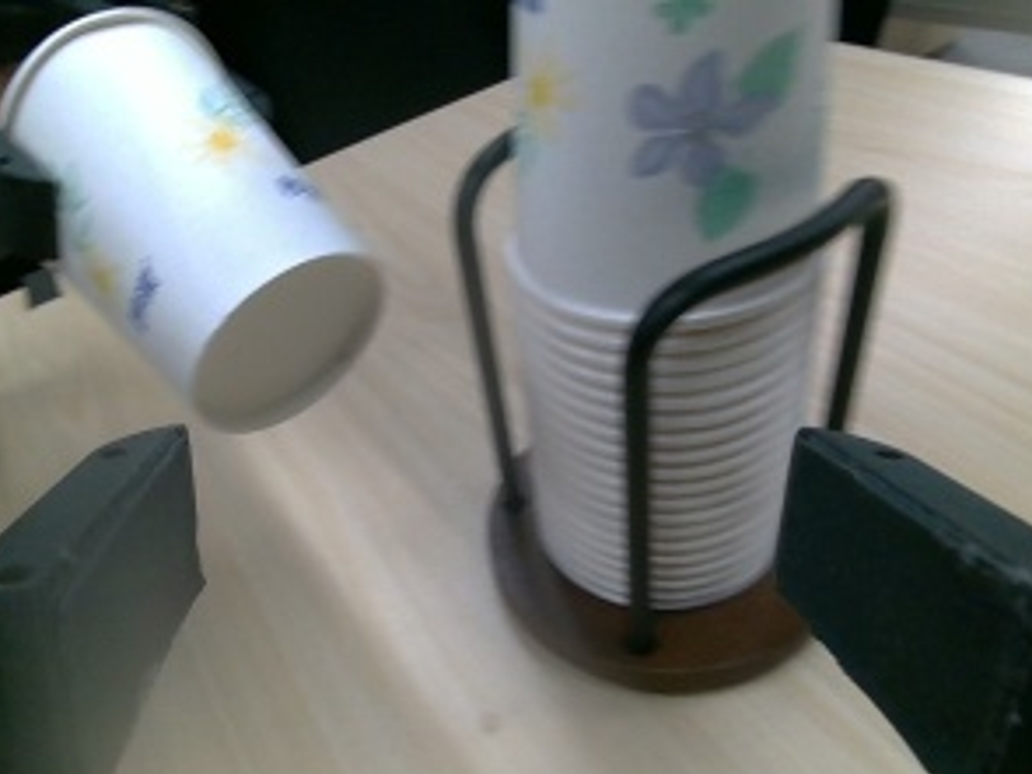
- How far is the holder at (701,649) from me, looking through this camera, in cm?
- It's about 20.4 centimetres away.
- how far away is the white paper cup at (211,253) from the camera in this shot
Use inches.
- It's about 6.1 inches away.
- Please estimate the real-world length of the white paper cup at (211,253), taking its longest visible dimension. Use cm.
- I'd guess 10.0 centimetres.
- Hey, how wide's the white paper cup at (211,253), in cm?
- 5.5 centimetres
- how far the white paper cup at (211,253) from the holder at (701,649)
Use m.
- Best guess: 0.160 metres.
